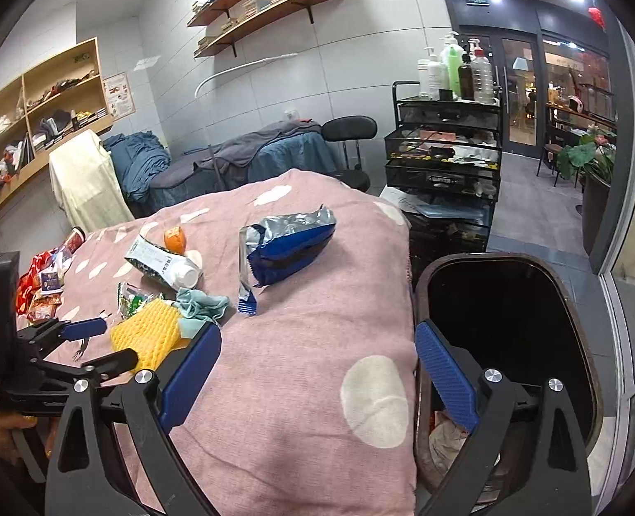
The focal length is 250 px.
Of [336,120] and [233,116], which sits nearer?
[336,120]

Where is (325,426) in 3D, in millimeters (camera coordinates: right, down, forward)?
(5, 102, 130)

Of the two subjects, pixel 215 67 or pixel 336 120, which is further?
pixel 215 67

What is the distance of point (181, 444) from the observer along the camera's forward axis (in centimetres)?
11.4

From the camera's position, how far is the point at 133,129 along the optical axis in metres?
2.12

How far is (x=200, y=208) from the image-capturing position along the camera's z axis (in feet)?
1.67

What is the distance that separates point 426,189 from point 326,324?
586 millimetres

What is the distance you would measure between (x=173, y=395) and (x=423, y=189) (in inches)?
28.17

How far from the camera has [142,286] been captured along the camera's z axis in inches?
12.92

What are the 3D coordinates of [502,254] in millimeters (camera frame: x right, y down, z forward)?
(261, -4, 290)

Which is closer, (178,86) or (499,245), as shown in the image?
(499,245)

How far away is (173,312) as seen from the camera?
0.763ft

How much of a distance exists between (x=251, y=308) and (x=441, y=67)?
36.61 inches

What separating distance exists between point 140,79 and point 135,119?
55.2cm

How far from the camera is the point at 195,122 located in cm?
201.3

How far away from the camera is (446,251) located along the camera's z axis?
0.72m

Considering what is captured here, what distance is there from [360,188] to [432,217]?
482mm

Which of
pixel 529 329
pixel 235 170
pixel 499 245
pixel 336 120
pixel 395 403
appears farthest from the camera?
pixel 499 245

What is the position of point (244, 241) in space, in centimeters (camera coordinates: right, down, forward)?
(-6.5, -1.5, 22.1)

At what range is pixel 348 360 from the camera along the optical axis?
6.58 inches

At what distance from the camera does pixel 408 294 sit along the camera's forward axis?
0.959 ft

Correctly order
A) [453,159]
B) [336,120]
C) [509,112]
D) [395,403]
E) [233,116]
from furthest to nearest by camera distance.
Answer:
1. [509,112]
2. [233,116]
3. [336,120]
4. [453,159]
5. [395,403]

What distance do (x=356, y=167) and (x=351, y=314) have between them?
1.29 m
